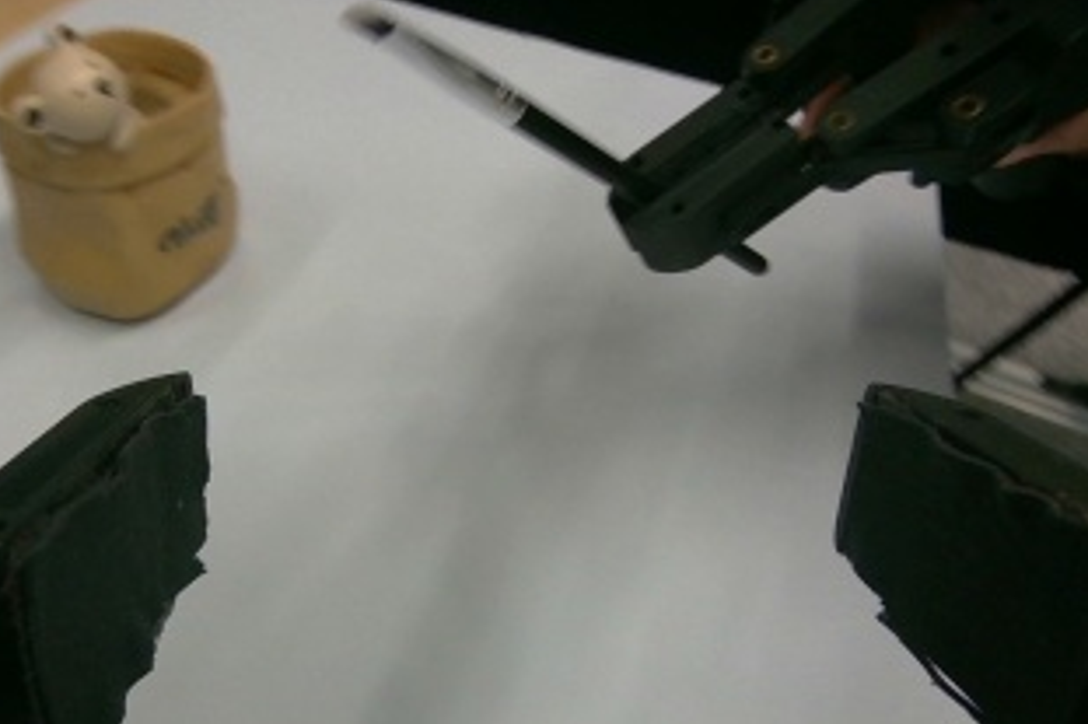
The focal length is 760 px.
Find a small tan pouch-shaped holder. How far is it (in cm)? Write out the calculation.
Pixel: (124, 208)
Opposite edges: (16, 200), (223, 150)
Apparent size = √((223 − 16)² + (200 − 150)²) = 213 px
Actual size ≈ 7.3 cm
Distance from the camera = focal length × actual size ÷ apparent size = 760 × 7.3 ÷ 213 = 26.0 cm
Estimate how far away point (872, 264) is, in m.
0.364
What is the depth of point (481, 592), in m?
0.239
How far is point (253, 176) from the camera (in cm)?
36.1
